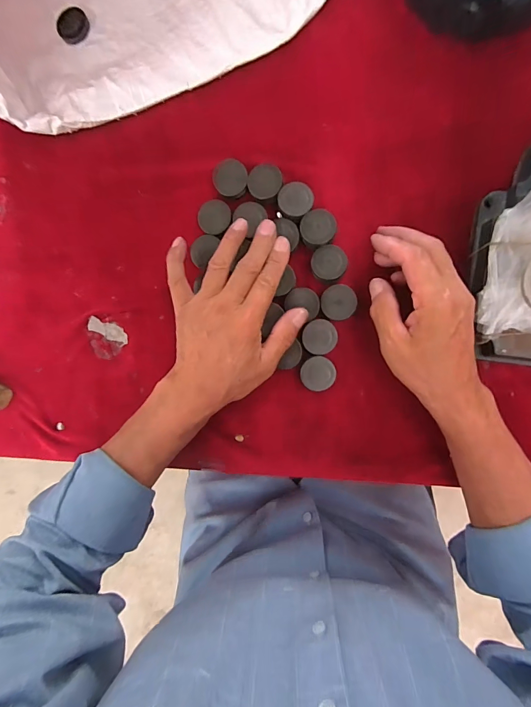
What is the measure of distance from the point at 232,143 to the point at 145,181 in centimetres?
9.7

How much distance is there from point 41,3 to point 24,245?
0.811 feet

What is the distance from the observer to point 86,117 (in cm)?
37.4

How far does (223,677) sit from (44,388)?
0.33 metres

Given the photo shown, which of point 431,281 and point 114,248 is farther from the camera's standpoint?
point 114,248

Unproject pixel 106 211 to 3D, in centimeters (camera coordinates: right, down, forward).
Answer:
(-16.7, -14.9, 39.3)

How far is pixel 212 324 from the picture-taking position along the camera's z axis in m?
0.31

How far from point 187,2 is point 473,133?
298mm

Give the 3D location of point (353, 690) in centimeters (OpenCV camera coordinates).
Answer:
(5.7, 21.8, 22.7)

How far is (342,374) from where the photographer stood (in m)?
0.35

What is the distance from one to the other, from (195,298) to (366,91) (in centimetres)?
25.0

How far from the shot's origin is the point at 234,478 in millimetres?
536

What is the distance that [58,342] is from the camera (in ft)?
1.32

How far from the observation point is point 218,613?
0.29 m

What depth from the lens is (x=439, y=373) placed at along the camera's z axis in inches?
11.04

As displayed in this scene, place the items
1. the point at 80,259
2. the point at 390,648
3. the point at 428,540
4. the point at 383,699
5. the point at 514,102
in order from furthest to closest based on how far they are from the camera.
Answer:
the point at 428,540 → the point at 80,259 → the point at 514,102 → the point at 390,648 → the point at 383,699

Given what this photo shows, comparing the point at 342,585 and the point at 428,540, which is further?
the point at 428,540

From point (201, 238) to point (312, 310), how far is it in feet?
0.42

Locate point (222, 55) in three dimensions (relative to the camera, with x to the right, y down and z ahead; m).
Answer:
(-0.040, -0.281, 0.358)

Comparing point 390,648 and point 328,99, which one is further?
point 328,99

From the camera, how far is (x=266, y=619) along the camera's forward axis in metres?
0.30

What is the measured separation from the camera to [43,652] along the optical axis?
239 millimetres

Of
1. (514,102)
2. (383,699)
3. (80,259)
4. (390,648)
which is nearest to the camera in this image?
(383,699)
